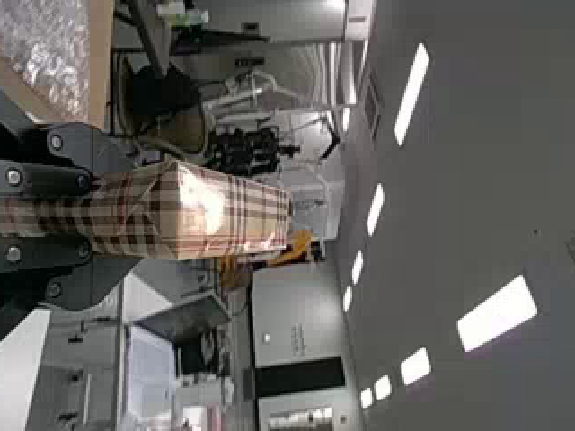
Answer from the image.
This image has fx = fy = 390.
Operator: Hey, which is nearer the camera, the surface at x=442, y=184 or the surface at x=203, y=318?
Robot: surface at x=203, y=318
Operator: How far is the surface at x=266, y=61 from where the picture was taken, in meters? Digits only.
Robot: 4.87
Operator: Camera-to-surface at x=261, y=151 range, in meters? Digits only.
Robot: 3.32
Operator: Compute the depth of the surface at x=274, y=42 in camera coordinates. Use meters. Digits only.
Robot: 4.64
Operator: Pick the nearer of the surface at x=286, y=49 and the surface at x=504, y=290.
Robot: surface at x=504, y=290
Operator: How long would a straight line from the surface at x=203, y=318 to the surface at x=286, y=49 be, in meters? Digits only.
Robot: 4.26
